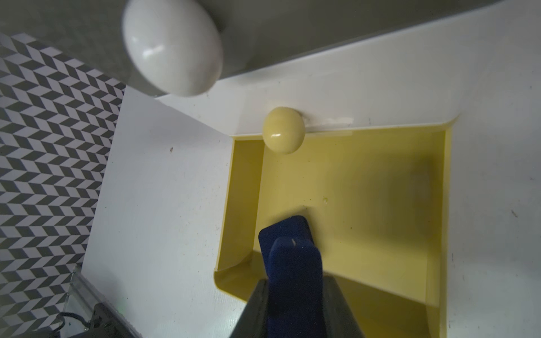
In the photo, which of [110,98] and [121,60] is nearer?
[121,60]

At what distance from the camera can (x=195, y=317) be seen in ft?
0.919

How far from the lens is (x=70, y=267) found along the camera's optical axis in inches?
20.06

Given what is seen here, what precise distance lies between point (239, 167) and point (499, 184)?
0.759 feet

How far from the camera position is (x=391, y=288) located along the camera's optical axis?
6.65 inches

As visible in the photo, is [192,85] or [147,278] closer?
[192,85]

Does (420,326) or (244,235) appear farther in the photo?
(244,235)

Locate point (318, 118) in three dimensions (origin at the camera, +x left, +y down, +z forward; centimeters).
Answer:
(-2.2, -3.6, 12.3)

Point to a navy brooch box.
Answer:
(287, 234)

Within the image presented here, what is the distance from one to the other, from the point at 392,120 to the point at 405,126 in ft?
0.038

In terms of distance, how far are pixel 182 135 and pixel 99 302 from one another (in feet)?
1.277

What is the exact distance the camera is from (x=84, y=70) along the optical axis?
0.505 meters

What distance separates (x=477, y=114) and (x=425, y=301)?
15.5 centimetres

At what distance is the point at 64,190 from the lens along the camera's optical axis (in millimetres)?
491

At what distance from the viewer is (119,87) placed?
0.563 m

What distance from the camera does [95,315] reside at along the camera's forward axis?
39.9 cm

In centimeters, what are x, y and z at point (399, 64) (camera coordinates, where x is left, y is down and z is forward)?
(-4.3, -4.0, 7.2)

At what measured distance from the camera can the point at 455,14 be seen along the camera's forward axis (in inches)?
2.06
